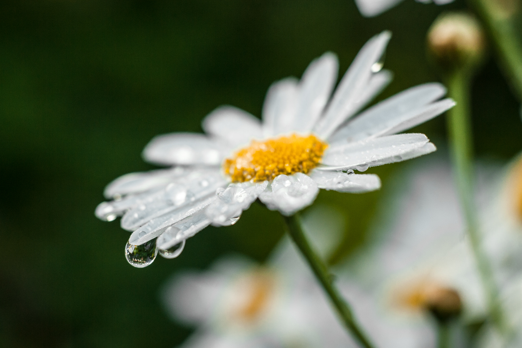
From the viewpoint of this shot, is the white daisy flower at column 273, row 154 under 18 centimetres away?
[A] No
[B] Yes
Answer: B
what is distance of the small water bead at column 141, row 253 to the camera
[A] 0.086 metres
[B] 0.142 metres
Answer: A
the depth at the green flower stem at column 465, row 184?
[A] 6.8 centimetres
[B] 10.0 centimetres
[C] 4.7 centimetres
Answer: B
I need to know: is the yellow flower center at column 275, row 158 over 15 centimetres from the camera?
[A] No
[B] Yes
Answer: A
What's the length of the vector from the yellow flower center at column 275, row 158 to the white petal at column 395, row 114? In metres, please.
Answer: 0.015 metres
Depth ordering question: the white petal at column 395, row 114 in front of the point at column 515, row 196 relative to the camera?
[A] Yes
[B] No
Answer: A
